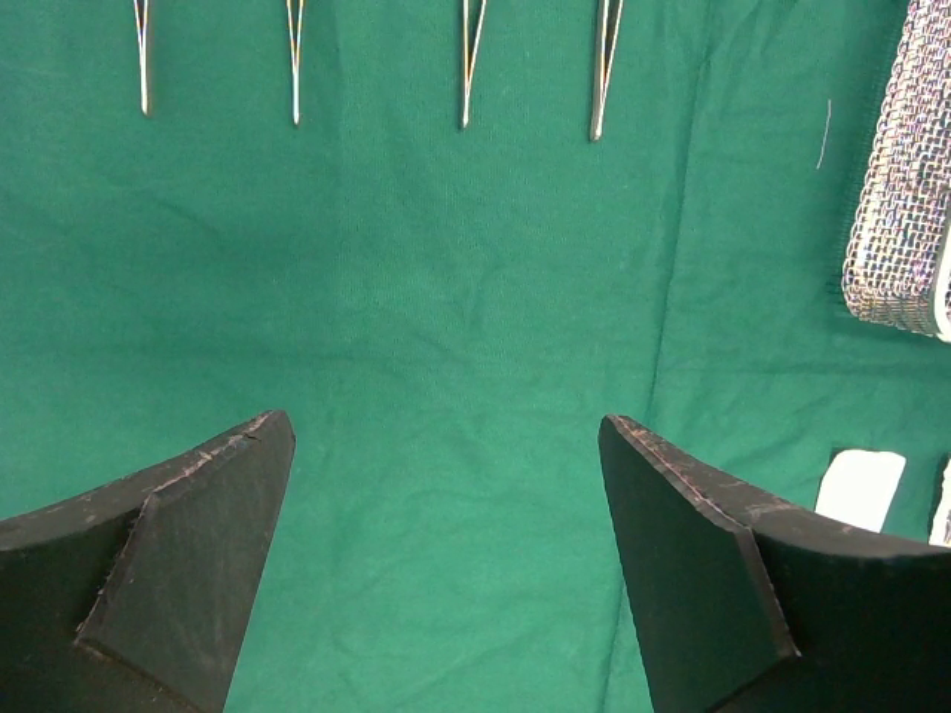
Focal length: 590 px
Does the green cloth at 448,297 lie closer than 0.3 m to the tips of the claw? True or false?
true
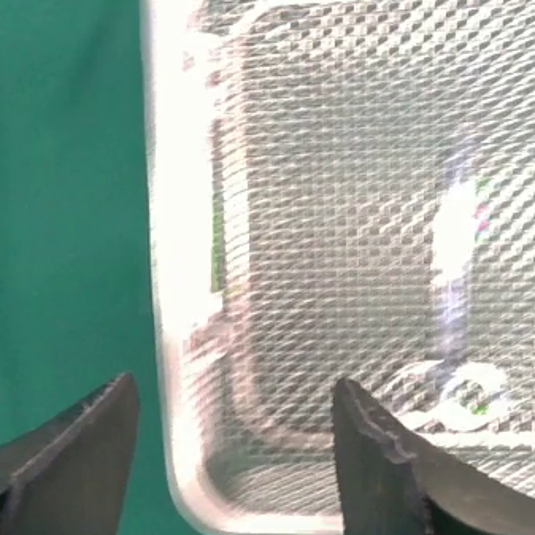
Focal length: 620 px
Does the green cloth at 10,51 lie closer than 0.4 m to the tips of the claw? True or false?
true
